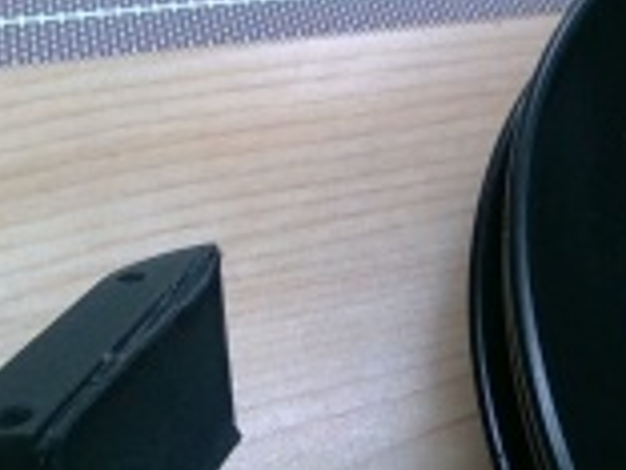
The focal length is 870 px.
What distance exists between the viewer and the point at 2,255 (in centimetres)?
17.2

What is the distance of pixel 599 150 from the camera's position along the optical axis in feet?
0.472

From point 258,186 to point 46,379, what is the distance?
4.31 inches

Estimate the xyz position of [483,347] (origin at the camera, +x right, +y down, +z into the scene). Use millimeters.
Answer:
(26, 17, 132)

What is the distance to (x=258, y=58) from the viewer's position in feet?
0.655

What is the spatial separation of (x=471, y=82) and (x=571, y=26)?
0.056 m

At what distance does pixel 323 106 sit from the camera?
7.60 inches

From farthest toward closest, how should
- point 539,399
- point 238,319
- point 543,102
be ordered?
1. point 238,319
2. point 543,102
3. point 539,399

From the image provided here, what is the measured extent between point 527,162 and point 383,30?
3.43 inches

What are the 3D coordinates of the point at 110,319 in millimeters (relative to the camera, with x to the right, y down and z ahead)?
(-17, 8, 83)

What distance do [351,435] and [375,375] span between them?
1.2 centimetres

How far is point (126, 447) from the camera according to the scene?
78mm

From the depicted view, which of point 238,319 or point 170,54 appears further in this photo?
point 170,54

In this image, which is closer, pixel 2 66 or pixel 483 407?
pixel 483 407

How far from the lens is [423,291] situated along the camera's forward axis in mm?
170

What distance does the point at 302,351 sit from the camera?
16.2 cm

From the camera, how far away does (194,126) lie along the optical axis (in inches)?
7.44

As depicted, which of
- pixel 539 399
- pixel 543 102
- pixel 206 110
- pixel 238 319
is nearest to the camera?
pixel 539 399

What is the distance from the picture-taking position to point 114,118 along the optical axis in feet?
0.620

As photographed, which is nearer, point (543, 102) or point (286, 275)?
point (543, 102)

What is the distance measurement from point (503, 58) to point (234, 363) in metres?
0.097

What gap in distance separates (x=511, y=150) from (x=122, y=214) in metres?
0.079

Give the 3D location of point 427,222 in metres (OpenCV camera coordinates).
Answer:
(0.024, -0.002, 0.178)
